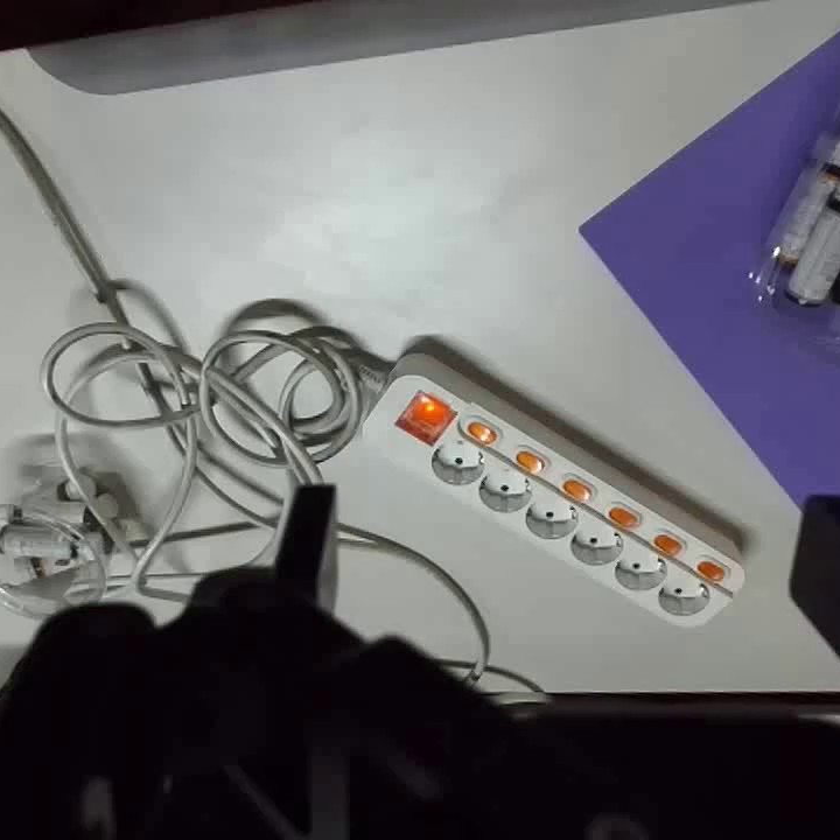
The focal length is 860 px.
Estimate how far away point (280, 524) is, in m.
0.73
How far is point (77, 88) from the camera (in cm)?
55.4
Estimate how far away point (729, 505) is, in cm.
66.4
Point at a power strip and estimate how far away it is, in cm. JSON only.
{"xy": [517, 474], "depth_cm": 63.2}
